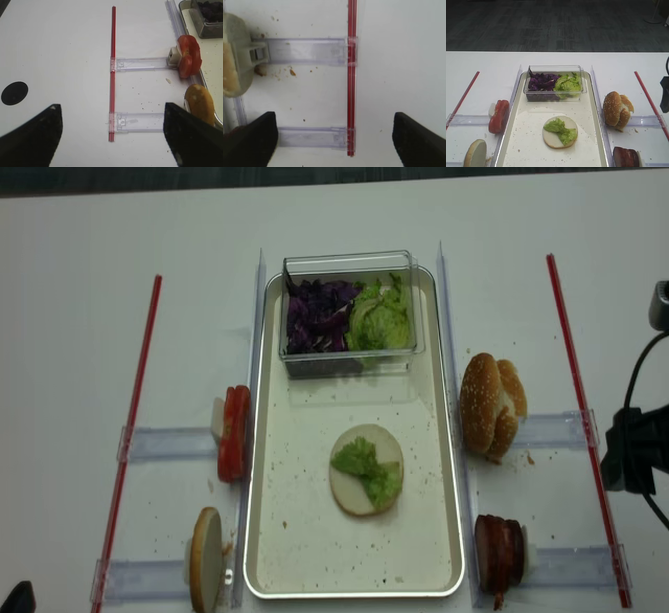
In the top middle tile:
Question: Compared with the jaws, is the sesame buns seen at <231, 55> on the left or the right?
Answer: Left

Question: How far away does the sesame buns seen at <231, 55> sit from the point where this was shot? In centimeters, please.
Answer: Approximately 14.9 cm

